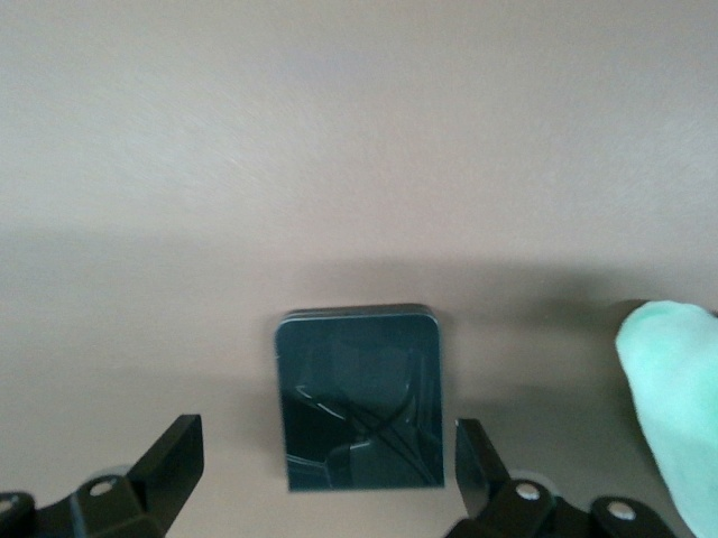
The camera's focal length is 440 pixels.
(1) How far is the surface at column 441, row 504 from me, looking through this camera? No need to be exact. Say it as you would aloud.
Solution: Two hundred thirteen millimetres
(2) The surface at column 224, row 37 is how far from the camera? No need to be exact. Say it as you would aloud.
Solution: One hundred eighty-eight millimetres
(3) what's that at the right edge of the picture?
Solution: It's a soft-looking mint green item with a rounded end, maybe a cloth, partly cut off by the frame.
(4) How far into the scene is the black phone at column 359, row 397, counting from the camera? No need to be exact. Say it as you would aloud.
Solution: One hundred ninety-seven millimetres
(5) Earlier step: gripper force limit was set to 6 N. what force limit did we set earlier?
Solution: The gripper force limit was set to 6 N.
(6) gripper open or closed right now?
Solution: It's open.
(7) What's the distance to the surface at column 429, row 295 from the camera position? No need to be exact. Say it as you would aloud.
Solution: Two hundred millimetres
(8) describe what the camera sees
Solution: A dark glossy rounded rectangle that looks like a phone lies on a pale surface near two black gripper fingers, with a mint green item at the right.
